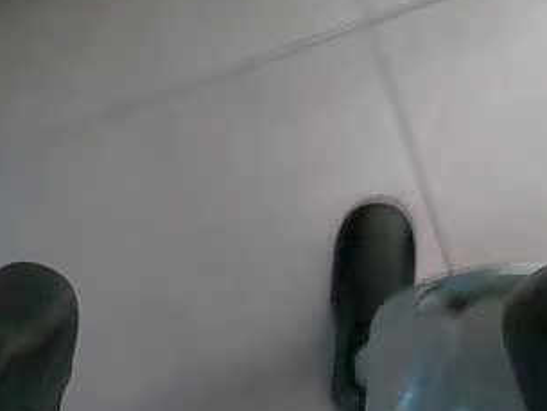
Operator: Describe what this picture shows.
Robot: A pale tiled floor is seen from above, with a long, round-ended black object and a translucent bluish item at the lower right, and dark gripper fingertips at the bottom edges.
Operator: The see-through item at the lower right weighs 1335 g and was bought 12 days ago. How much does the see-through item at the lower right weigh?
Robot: 1335 g
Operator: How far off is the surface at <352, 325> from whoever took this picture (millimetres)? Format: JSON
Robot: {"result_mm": 602}
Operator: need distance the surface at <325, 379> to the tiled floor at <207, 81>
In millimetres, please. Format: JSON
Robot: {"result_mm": 276}
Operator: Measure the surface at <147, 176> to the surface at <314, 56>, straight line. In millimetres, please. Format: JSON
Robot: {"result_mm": 174}
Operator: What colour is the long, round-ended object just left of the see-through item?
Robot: Black
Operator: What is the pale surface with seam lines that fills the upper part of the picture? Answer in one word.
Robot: Floor
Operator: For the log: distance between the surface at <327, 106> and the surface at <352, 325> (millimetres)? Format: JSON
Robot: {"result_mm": 185}
